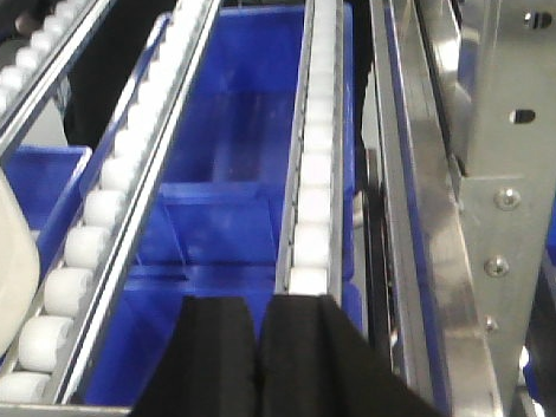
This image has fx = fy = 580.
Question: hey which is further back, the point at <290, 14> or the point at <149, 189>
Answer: the point at <290, 14>

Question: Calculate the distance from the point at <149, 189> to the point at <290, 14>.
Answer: about 70.2 cm

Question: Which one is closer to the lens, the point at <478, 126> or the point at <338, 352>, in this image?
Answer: the point at <338, 352>

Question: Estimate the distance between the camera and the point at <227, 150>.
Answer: about 100.4 cm

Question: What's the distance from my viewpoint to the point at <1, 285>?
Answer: about 31.1 cm

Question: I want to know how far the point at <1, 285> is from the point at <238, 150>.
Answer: about 71.0 cm

